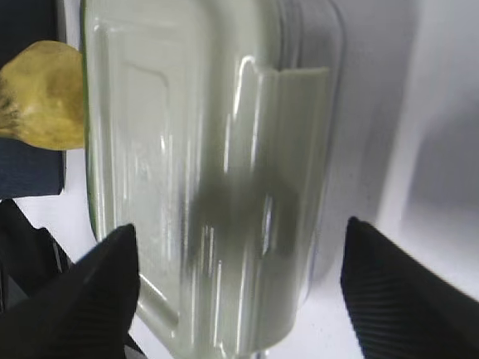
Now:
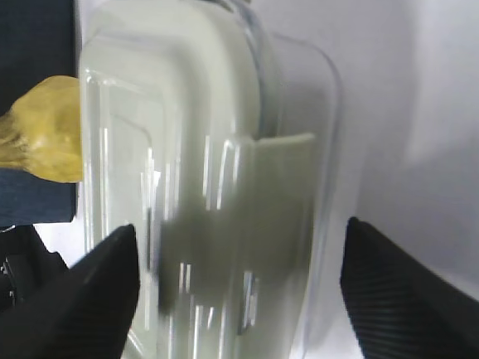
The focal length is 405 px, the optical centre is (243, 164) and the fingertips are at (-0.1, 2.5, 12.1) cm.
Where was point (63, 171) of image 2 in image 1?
[56, 137]
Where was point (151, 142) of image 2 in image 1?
[168, 87]
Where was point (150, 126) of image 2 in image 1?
[167, 69]
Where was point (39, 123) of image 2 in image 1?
[30, 87]
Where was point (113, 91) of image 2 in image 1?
[123, 38]
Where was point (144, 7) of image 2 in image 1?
out of view
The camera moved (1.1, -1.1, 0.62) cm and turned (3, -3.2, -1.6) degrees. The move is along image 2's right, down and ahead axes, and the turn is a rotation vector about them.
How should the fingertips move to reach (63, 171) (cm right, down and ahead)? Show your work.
Same point in image 1: (56, 137)
Lens distortion: small
Without the rotation = (56, 137) rotated by (-3, 3.2, 1.6) degrees = (84, 154)
Parallax in x = 84 - 63 = 21 px
Pixels from centre = 84 - 243 = -159 px
Depth = (focal length * move right - pixels from centre * move ahead) / parallax = (405 * 1.1 - (-159) * 0.62) / 21 = (445.5 - (-98.58)) / 21 = 544.08 / 21 = 25.9 cm
Right of the camera = (x - centre x) * depth / focal length = (63 - 243) * 25.9 / 405 = -11.5 cm
Down from the camera = (y - centre y) * depth / focal length = (171 - 164) * 25.9 / 405 = 0.4 cm
From the fingertips = (right, down, depth) - fingertips = (-11.5, 0.4, 25.9) - (-0.1, 2.5, 12.1) = (-11.4, -2.1, 13.8) cm
If I closed now, would that point be between the fingertips? no
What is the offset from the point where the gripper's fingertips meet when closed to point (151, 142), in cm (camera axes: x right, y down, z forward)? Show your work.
Same point in image 1: (168, 87)
Lens distortion: small
Without the rotation = (168, 87) rotated by (-3, 3.2, 1.6) degrees = (194, 108)
Parallax in x = 194 - 151 = 43 px
Pixels from centre = 194 - 243 = -49 px
Depth = (focal length * move right - pixels from centre * move ahead) / parallax = (405 * 1.1 - (-49) * 0.62) / 43 = (445.5 - (-30.38)) / 43 = 475.88 / 43 = 11.1 cm
Right of the camera = (x - centre x) * depth / focal length = (151 - 243) * 11.1 / 405 = -2.5 cm
Down from the camera = (y - centre y) * depth / focal length = (142 - 164) * 11.1 / 405 = -0.6 cm
From the fingertips = (right, down, depth) - fingertips = (-2.5, -0.6, 11.1) - (-0.1, 2.5, 12.1) = (-2.4, -3.1, -1.0) cm
If I closed now, would that point be between the fingertips? no
